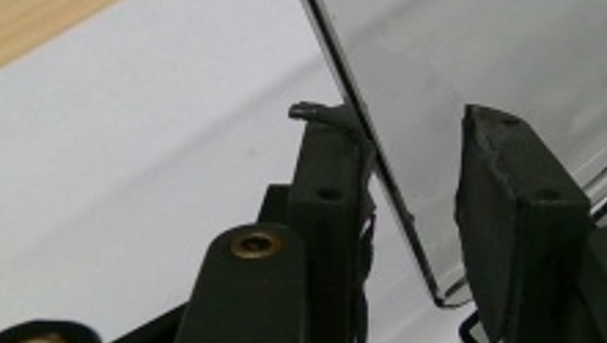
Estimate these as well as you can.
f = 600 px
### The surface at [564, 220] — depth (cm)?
7.6 cm

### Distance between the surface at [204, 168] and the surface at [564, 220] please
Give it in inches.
6.0 in

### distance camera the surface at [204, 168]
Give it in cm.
21.3 cm

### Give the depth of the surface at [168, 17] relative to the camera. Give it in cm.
25.8 cm

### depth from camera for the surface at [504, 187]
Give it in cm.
8.0 cm

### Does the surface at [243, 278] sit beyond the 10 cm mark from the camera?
no

